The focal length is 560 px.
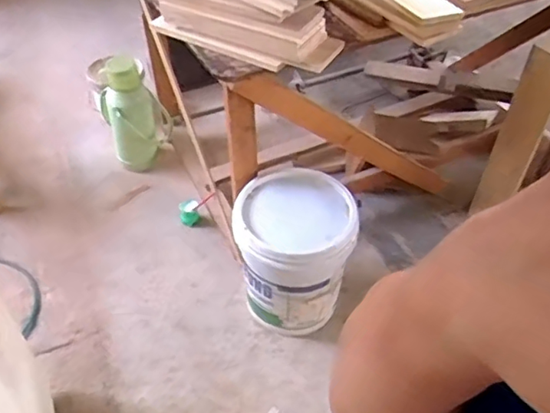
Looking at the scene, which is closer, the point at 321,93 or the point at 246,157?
the point at 246,157

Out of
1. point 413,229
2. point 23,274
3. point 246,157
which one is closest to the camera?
point 246,157

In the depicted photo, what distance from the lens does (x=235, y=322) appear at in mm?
1581

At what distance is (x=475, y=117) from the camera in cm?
202.2

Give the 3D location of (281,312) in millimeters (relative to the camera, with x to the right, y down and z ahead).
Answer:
(16, 277, 1464)

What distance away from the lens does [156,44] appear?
164.7 centimetres

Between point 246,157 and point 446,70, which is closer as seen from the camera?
point 246,157

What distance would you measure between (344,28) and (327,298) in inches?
26.41

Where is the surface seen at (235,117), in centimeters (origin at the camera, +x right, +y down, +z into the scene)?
(-9.3, -21.2, 132.3)

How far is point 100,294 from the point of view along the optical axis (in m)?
1.613

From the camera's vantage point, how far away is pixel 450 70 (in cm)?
231.2

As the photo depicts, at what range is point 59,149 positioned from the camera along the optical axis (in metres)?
2.078

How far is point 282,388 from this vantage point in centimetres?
145.0

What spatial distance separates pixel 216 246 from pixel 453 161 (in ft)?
2.697

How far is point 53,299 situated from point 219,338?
1.596 feet

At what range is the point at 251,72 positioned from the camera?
1.147m

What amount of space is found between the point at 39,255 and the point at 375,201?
108.8 centimetres

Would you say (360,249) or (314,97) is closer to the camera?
(360,249)

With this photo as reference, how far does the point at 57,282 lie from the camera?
5.331ft

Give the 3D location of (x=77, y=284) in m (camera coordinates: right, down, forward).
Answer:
(-0.577, 0.228, 1.630)

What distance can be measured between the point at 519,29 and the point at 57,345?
1.946 metres

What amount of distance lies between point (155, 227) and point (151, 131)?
1.104 ft

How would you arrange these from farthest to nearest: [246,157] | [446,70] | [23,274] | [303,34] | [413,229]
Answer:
[446,70] > [413,229] > [23,274] > [246,157] > [303,34]
